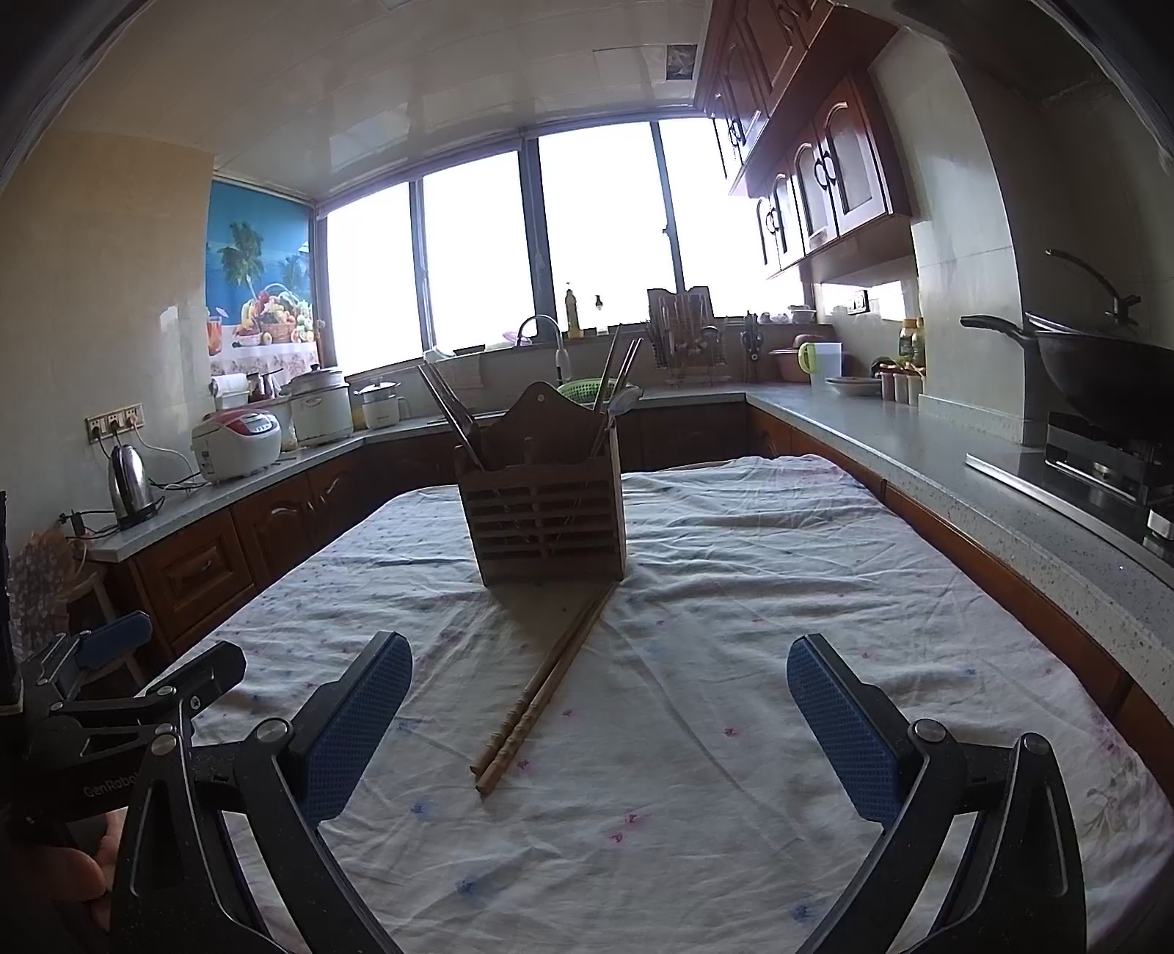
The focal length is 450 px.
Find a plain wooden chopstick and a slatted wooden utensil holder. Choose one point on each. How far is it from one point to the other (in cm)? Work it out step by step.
Plain wooden chopstick: pixel (585, 624), depth ~ 34.5 cm
Slatted wooden utensil holder: pixel (540, 521), depth ~ 40.7 cm
Difference across the image ~ 8.8 cm
Depth difference = 40.7 - 34.5 = 6.2 cm
Total distance = sqrt(difference across the image**2 + depth difference**2) = sqrt(8.8**2 + 6.2**2) = 10.8 cm
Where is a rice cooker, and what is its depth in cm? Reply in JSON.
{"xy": [320, 395], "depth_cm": 150.2}
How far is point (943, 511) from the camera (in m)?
0.368
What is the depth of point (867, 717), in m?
0.068
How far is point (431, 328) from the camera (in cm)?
213.8
